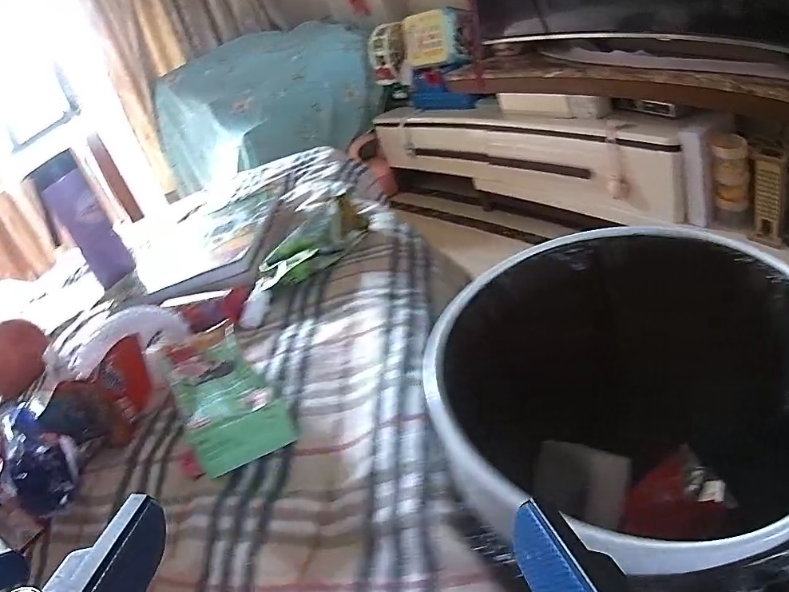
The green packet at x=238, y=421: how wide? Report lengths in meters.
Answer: Probably around 0.045m.
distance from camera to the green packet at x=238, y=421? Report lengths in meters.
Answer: The camera is 0.230m from the green packet at x=238, y=421.
